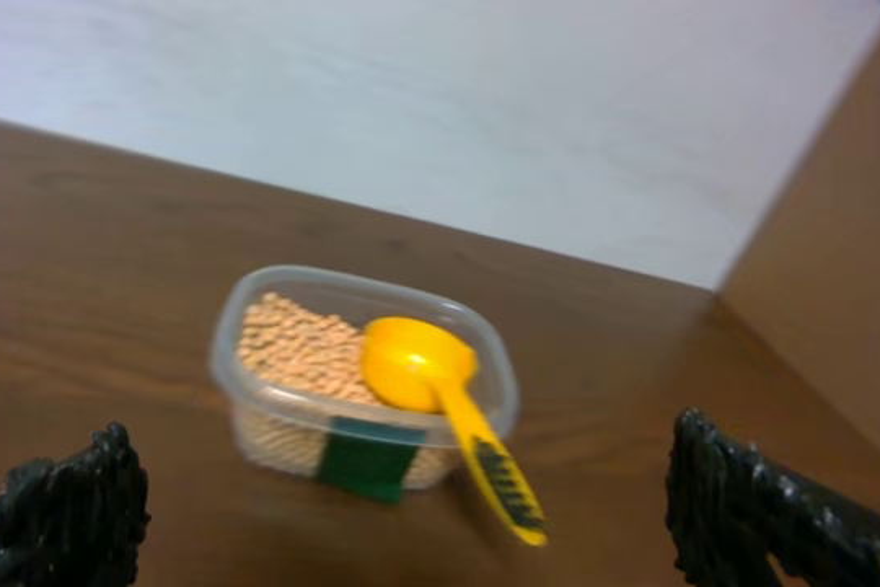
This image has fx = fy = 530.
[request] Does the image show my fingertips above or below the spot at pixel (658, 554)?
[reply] Above
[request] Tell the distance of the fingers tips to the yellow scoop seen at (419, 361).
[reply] Roughly 0.189 meters
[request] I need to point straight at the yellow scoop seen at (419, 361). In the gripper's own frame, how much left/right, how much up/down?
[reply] Right: 0.012 meters, then down: 0.081 meters
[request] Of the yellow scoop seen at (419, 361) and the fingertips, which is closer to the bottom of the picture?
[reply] The fingertips
